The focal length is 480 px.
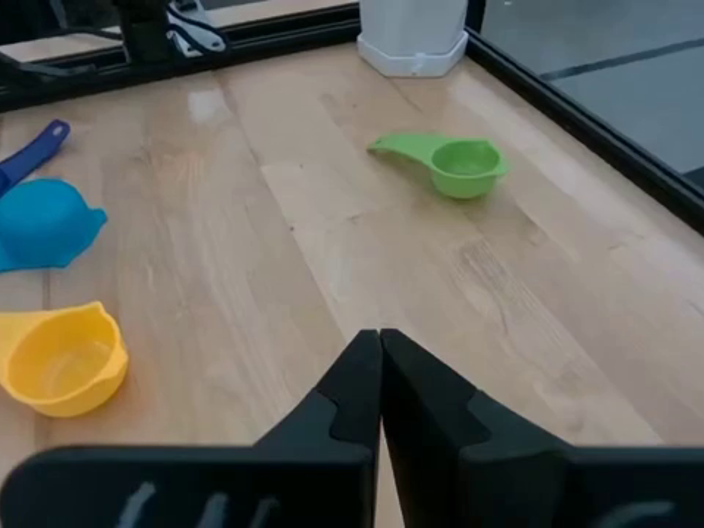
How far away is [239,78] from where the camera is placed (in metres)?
0.551

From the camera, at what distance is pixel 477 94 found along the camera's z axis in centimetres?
52.8

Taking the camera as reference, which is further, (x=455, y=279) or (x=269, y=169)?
(x=269, y=169)

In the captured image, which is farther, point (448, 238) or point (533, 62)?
point (533, 62)

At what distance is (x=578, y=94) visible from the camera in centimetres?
215.1

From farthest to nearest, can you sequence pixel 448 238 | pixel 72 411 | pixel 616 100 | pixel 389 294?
pixel 616 100 → pixel 448 238 → pixel 389 294 → pixel 72 411

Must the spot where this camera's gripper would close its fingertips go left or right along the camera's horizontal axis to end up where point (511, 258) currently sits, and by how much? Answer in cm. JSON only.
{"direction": "right", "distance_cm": 11.5}

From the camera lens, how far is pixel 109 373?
0.261 meters

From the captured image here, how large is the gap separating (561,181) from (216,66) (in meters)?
0.409

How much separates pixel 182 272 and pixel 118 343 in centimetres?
9.3

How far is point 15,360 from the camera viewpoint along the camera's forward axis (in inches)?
10.43

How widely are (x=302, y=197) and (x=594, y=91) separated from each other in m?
2.211

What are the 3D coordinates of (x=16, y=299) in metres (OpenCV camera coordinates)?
(-0.246, 0.026, 0.334)

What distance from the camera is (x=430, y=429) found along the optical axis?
68mm

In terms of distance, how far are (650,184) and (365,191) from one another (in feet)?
0.807

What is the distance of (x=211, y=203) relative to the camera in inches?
15.93

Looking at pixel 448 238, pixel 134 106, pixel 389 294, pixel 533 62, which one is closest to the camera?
pixel 389 294

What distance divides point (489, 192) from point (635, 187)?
0.430 ft

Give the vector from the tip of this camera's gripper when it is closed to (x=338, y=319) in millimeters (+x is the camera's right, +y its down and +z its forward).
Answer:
(-16, 19, 218)

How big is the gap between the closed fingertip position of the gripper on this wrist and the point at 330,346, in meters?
0.207

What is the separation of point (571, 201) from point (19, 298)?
0.444m

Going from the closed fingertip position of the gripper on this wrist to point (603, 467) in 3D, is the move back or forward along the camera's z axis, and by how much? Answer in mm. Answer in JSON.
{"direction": "back", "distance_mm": 74}

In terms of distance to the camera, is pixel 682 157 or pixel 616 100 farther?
pixel 616 100

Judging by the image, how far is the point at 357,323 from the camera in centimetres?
32.5

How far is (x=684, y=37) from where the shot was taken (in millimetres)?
2527

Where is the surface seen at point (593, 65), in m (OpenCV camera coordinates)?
(1.166, -0.963, 2.335)

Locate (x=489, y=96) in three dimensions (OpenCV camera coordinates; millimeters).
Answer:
(150, -184, 526)
